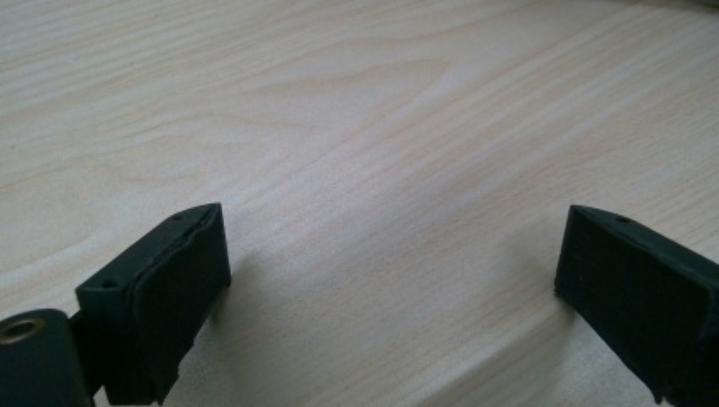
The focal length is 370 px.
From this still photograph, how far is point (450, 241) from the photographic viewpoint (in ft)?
0.341

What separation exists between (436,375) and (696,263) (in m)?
0.056

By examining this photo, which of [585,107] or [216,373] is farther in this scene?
[585,107]

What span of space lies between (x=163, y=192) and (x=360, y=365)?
0.253 ft

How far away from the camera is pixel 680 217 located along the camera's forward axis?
107 mm

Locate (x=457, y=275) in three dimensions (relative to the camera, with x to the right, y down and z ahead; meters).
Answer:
(0.026, 0.019, 0.100)

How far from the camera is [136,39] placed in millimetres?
143

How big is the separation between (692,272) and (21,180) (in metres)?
0.170

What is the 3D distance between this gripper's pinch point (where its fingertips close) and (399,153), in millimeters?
24

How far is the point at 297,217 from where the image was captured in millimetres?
108

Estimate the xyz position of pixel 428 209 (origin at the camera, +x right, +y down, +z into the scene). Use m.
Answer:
(0.020, 0.002, 0.109)

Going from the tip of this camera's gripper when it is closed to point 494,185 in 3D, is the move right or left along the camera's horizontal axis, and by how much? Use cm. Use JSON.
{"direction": "right", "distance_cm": 3.2}

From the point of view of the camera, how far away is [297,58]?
0.451 feet

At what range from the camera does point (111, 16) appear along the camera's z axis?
15.0 centimetres

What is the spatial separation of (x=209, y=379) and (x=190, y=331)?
0.88 inches

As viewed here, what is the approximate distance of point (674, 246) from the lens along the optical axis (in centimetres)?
6.6

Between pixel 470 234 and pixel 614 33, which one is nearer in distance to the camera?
pixel 470 234

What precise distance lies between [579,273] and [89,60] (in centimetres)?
17.6

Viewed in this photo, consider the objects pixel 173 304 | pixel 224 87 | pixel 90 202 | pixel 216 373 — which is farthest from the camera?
pixel 224 87

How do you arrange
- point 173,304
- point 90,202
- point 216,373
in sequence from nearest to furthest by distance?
point 173,304
point 216,373
point 90,202

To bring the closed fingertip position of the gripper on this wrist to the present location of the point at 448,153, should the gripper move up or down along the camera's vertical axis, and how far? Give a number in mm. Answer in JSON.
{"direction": "up", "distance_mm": 23}

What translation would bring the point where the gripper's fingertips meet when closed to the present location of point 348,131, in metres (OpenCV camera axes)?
(-0.013, -0.031, 0.008)

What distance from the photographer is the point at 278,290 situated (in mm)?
98

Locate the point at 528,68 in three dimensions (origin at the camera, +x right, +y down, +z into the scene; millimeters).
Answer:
(62, -50, 134)

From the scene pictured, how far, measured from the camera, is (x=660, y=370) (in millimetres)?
63

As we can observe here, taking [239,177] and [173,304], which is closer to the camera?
[173,304]

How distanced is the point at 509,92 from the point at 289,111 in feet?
0.253
